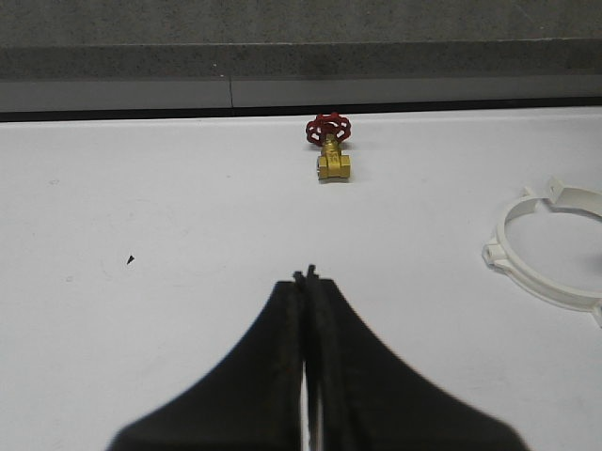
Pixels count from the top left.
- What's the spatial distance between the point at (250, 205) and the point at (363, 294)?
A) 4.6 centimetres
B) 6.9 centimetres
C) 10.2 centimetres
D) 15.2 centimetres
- D
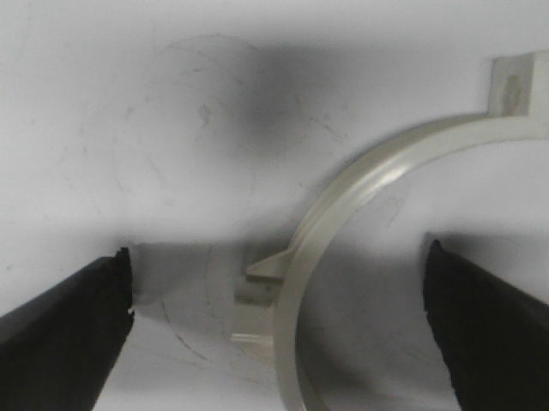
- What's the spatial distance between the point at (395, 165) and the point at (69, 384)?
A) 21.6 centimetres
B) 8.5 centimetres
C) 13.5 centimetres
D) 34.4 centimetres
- B
